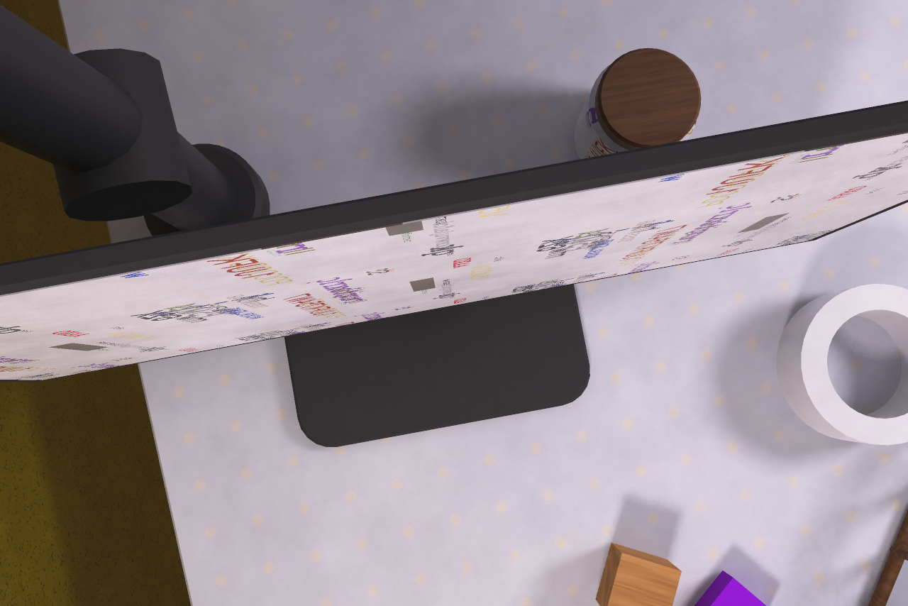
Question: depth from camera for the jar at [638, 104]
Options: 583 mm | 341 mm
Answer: 583 mm

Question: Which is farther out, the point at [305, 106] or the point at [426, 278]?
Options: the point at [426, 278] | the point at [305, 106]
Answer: the point at [305, 106]

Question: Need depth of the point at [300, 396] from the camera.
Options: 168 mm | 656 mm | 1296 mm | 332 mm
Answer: 656 mm

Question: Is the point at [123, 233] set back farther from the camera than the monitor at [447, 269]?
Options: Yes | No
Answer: Yes

